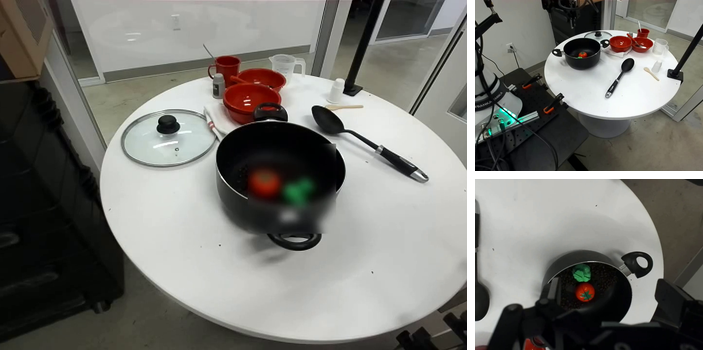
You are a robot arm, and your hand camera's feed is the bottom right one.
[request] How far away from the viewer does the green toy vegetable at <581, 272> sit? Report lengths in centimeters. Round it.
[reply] About 47 centimeters.
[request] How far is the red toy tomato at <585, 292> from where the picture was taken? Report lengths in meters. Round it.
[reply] About 0.52 meters.
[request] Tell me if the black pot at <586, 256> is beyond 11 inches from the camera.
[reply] Yes.
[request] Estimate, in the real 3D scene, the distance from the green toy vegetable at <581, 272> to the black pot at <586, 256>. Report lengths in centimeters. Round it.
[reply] About 5 centimeters.
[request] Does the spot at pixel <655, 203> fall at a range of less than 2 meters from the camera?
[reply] Yes.
